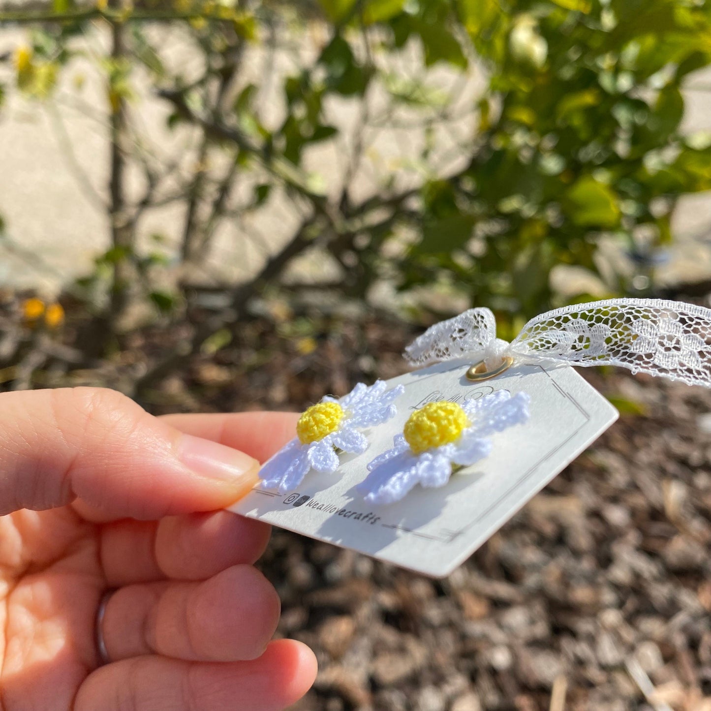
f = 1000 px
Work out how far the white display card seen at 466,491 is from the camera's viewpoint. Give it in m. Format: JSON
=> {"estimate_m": 0.158}
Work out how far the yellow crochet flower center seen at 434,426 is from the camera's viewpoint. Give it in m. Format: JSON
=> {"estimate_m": 0.164}
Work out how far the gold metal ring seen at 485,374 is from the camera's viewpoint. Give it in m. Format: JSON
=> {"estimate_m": 0.180}
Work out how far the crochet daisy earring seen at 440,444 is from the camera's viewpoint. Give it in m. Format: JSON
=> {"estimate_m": 0.163}
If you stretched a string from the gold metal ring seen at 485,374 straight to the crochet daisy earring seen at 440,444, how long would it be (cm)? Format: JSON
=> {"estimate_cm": 2.3}
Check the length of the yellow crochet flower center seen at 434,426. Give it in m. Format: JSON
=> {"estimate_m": 0.011}
